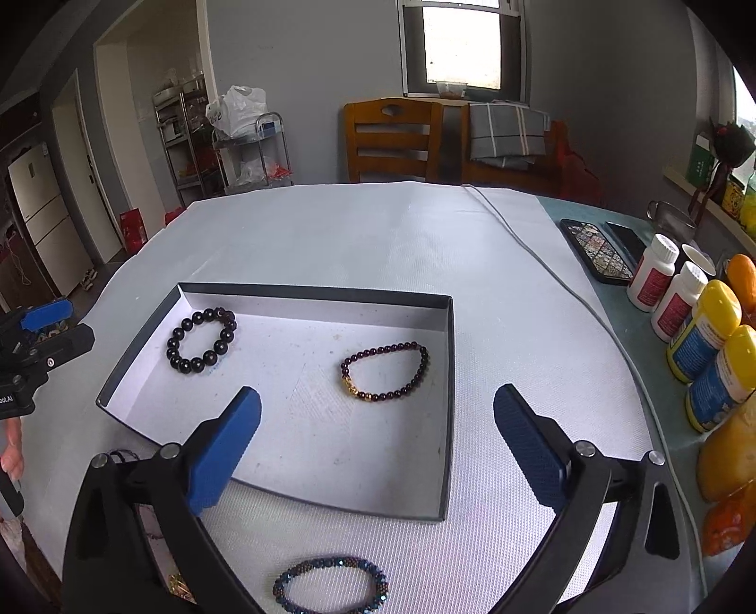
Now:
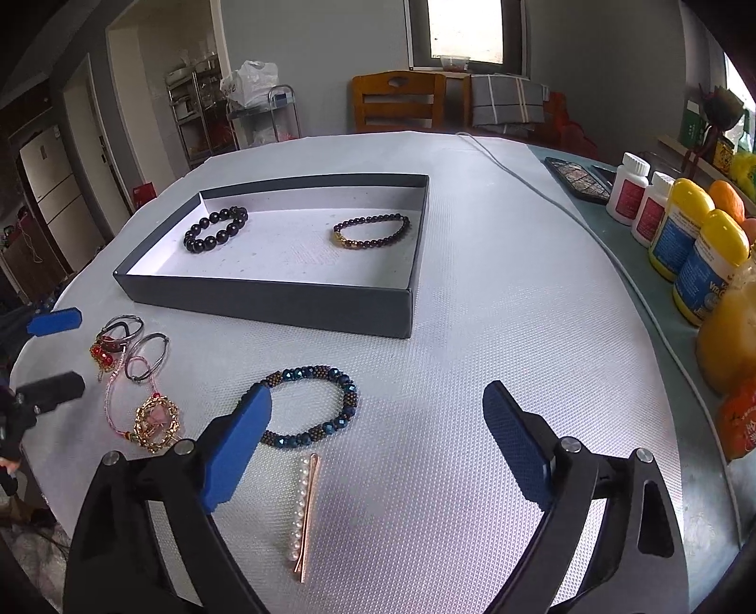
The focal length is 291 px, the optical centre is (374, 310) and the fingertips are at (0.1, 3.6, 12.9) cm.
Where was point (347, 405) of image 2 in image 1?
[379, 595]
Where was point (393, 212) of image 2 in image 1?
[408, 339]
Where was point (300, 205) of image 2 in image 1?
[297, 313]
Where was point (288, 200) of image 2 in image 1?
[283, 306]
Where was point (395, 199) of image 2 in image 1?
[410, 318]
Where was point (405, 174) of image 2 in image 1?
[422, 294]
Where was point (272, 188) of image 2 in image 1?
[264, 293]
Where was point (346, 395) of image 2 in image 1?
[378, 586]
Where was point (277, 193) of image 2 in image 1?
[269, 299]
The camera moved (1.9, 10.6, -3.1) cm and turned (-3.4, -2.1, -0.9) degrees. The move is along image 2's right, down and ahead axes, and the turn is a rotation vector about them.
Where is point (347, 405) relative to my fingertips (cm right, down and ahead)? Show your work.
Same point in image 1: (379, 595)
Lens distortion: too large to triangulate
Depth by eye: about 14.5 cm
Right of the camera: about -1.4 cm
Down from the camera: about 5.0 cm
From the fingertips = (right, down, depth) - fingertips = (-1.4, 5.0, 14.5) - (0.1, 3.6, 12.9) = (-1.5, 1.4, 1.6) cm
Between the fingers? maybe
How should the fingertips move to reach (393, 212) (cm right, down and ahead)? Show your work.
Same point in image 1: (408, 339)
Lens distortion: small
Without the rotation = (408, 339) rotated by (3.4, 2.1, 0.9) degrees = (418, 322)
Disparity in y = 322 - 212 = 110 px
Pixels from centre = 322 - 310 = 12 px
Depth = (focal length * move down - pixels from centre * move ahead) / disparity = (291 * 10.6 - 12 * (-3.1)) / 110 = (3084.6 - (-37.2)) / 110 = 3121.8 / 110 = 28.4 cm
Right of the camera: about 1.9 cm
Down from the camera: about -9.9 cm
From the fingertips = (right, down, depth) - fingertips = (1.9, -9.9, 28.4) - (0.1, 3.6, 12.9) = (1.8, -13.5, 15.5) cm
Between the fingers? no
